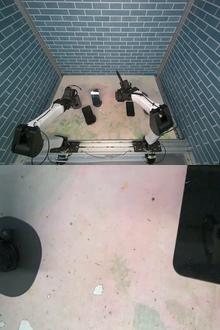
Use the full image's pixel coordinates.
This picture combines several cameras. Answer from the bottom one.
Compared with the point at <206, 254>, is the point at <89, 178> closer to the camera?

no

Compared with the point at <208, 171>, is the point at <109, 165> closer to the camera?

no

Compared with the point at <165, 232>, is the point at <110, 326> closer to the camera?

no

